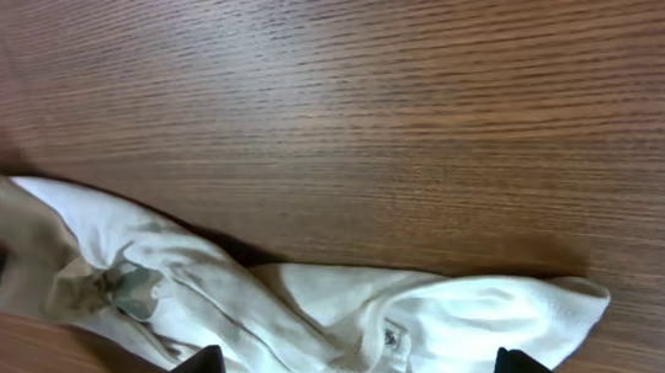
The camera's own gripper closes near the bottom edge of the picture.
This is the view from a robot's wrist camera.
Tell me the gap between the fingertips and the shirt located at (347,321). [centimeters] 11.5 cm
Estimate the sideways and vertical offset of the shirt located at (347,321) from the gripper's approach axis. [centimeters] left 1.2 cm, down 6.3 cm
